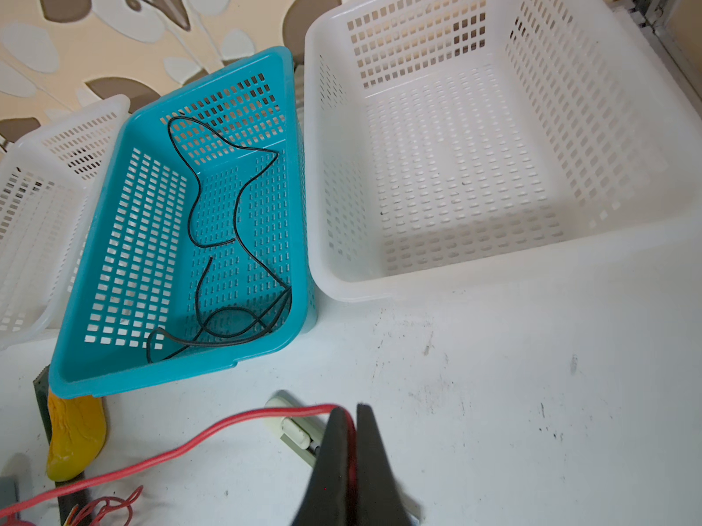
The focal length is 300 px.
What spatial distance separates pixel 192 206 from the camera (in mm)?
449

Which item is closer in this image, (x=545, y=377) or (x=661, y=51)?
(x=545, y=377)

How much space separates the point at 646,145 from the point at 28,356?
76.3cm

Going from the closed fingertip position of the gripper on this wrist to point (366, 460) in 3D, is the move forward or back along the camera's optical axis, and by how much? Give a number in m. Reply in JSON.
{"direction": "back", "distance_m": 0.025}

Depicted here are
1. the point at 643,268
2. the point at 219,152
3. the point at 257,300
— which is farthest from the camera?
the point at 219,152

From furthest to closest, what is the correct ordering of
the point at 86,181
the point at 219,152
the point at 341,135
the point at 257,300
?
the point at 86,181 → the point at 219,152 → the point at 257,300 → the point at 341,135

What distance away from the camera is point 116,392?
0.247m

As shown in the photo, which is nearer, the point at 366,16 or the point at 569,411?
the point at 569,411

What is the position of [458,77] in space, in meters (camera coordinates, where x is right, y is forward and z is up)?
(0.142, 0.382, 0.229)

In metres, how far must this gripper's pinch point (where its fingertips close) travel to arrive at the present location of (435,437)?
0.197

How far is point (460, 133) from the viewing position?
1.150 ft

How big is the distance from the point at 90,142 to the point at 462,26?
1.974 feet

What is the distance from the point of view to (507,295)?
0.908 feet

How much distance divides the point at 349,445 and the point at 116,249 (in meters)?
0.387

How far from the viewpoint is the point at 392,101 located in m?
0.402

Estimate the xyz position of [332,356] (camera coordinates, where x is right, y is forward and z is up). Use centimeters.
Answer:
(-1.8, 30.6, -8.9)

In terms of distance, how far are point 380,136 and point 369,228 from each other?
0.443 ft

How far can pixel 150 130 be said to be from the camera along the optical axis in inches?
16.31

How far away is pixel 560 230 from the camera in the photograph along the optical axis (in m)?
0.277

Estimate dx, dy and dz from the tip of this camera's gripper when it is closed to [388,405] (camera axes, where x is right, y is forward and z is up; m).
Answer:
(0.035, 0.179, -0.075)

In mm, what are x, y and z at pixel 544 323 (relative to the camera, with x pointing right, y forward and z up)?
(170, 260, -49)

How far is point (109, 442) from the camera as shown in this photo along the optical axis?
13.81 inches

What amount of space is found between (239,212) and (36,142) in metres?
0.395

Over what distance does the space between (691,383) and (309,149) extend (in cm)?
34.6

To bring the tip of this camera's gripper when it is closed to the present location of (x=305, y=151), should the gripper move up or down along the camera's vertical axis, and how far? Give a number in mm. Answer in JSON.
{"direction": "up", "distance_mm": 146}

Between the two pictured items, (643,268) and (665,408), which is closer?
(665,408)

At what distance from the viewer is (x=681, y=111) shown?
0.603 feet
